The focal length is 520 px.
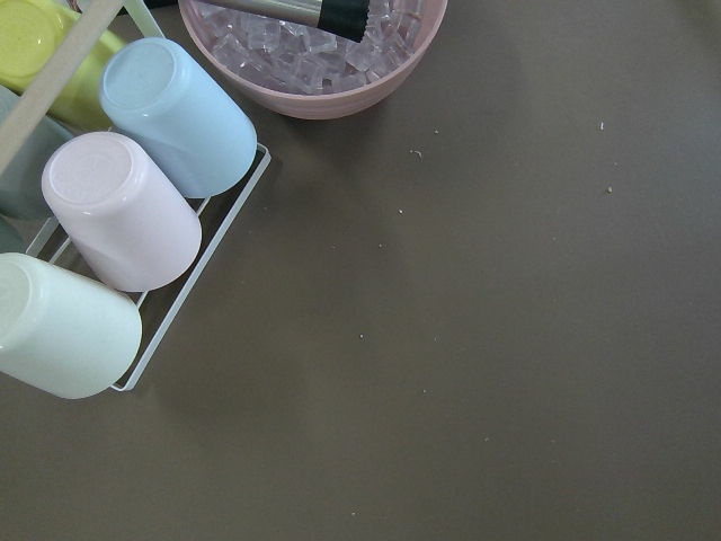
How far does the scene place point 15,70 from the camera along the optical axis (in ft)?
0.984

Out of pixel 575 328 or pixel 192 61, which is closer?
pixel 192 61

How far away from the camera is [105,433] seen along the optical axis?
406 millimetres

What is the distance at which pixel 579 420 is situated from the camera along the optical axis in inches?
16.17

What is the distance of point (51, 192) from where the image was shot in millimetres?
277

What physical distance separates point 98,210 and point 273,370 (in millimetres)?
191

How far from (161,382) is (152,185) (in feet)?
0.608

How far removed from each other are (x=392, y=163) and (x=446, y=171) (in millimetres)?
47

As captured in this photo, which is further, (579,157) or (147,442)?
(579,157)

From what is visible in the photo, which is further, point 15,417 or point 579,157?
point 579,157

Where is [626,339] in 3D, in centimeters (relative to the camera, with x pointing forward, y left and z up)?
(42.4, -21.5, -5.4)

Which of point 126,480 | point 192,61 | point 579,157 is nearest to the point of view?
point 192,61

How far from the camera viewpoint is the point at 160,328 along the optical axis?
1.363 ft

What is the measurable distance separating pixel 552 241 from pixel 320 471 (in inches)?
10.42

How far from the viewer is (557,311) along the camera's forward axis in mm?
428

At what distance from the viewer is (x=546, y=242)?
439mm

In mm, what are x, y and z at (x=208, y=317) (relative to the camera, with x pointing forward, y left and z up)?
(424, 123, -35)

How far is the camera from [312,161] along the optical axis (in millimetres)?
452

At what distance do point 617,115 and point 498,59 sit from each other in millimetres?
117

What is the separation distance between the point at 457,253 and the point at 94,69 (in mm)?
293

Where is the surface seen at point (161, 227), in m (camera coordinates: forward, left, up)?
(0.309, 0.118, 0.027)

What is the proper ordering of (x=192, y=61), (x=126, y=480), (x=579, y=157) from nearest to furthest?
(x=192, y=61)
(x=126, y=480)
(x=579, y=157)

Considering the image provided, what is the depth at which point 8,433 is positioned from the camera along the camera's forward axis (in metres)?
0.405
